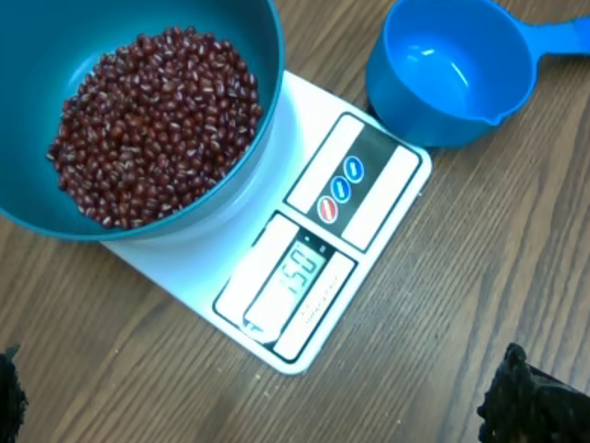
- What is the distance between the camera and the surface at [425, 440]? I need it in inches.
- I'd say 10.5 inches.
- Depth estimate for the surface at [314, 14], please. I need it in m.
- Estimated at 0.341 meters.
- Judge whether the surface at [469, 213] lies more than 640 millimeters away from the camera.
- No.
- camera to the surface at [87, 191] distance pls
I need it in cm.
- 26.5 centimeters, roughly.
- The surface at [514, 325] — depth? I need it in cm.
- 27.7 centimeters, roughly.
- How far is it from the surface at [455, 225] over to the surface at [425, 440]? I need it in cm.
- The distance is about 11.9 centimeters.
